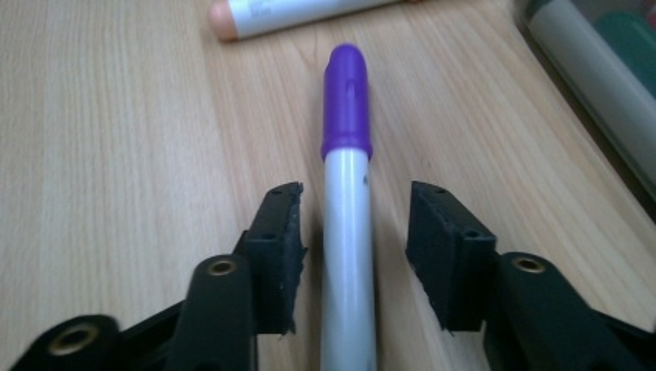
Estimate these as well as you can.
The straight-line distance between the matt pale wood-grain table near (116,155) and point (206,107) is 3.6 cm.
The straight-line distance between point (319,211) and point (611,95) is 11.5 cm.
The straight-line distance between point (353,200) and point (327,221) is 1.1 cm.
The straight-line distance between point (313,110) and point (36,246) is 10.3 cm.
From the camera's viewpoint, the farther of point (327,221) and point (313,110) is point (313,110).
